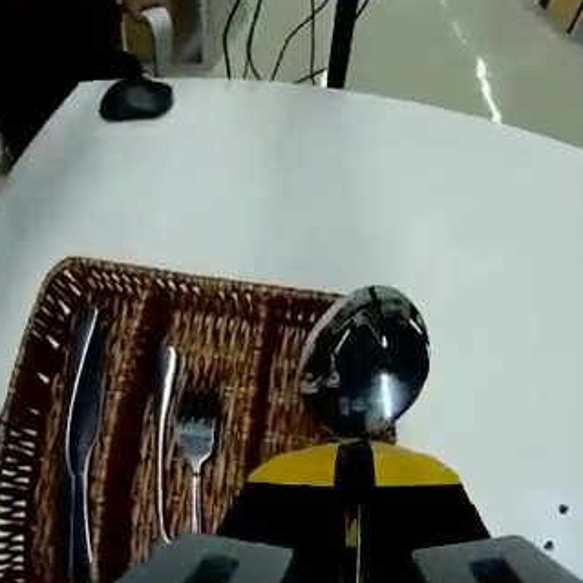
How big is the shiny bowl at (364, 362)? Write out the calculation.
Real size ≈ 5.3 cm
Edge pixels: (316, 415), (415, 307)
Size in pixels = √((415 - 316)² + (415 - 307)²) = 147 px
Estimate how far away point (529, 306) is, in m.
0.329
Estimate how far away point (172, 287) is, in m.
0.245
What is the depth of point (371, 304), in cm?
13.9
